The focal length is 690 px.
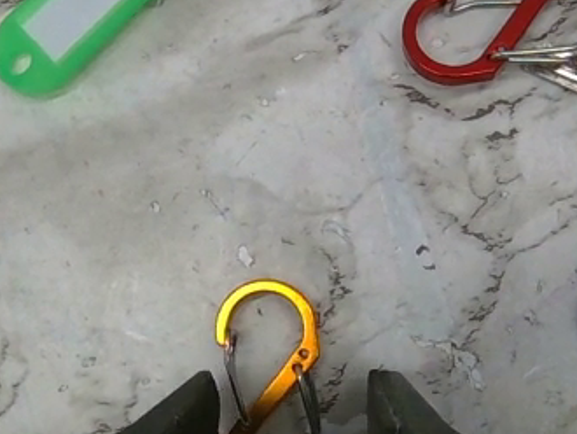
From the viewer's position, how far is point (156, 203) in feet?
0.525

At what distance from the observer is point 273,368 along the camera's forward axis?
0.498 feet

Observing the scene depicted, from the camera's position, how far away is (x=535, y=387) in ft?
0.475

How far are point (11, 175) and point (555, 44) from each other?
12.8 centimetres

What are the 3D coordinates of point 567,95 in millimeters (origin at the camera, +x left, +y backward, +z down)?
(-62, -153, -27)

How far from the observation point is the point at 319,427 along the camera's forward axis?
14.8 cm

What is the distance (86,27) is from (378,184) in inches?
2.97

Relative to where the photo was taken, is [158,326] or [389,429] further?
[158,326]

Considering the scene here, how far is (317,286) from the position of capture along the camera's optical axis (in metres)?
0.153

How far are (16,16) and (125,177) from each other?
0.148 feet

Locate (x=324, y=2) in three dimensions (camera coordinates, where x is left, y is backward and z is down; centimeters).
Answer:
(-0.8, -16.2, -4.8)

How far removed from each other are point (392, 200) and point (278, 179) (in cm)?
2.6

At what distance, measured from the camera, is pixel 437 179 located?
15.4 cm

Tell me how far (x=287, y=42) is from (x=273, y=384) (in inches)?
3.04

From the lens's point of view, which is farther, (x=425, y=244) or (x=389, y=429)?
(x=425, y=244)

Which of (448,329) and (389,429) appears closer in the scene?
(389,429)

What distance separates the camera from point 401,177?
15.5 cm

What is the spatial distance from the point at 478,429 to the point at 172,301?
0.074m

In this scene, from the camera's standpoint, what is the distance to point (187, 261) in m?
0.157

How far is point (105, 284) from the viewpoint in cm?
15.9

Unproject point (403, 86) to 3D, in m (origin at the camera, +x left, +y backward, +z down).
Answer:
(-0.026, -0.158, -0.029)
